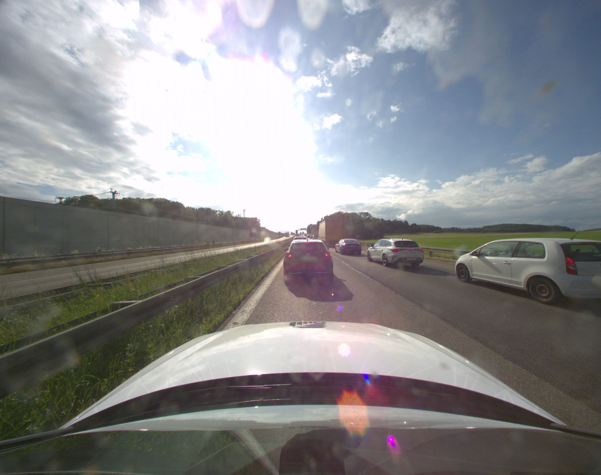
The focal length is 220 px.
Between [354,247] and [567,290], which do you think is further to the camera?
[354,247]

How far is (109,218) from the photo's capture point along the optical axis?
29226 millimetres

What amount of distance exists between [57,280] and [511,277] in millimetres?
17464

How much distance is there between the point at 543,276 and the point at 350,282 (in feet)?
15.0

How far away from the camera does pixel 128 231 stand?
32.5m

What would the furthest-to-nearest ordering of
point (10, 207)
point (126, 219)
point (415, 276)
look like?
point (126, 219)
point (10, 207)
point (415, 276)

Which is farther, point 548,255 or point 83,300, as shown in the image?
point 548,255

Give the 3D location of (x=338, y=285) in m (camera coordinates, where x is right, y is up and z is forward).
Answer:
(1.05, -1.53, 7.01)

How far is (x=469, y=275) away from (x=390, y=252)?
13.4 ft

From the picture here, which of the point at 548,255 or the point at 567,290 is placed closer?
the point at 567,290

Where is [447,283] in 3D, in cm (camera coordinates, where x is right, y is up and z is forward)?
(454, -148, 713)

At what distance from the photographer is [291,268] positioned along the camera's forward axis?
7.57m

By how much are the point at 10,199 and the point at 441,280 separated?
1280 inches

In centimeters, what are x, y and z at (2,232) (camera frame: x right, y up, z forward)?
(-2517, 30, 1872)

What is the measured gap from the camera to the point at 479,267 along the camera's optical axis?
6.78m

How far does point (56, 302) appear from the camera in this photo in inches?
149

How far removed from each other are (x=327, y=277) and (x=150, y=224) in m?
39.5

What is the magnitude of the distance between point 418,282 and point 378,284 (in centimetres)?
147

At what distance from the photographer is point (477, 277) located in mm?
6903

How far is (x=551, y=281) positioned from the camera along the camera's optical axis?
4.83 metres

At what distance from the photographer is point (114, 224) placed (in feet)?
98.4

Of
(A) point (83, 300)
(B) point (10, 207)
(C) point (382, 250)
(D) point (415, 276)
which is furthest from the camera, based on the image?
(B) point (10, 207)

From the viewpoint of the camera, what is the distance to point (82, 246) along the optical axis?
83.8 ft
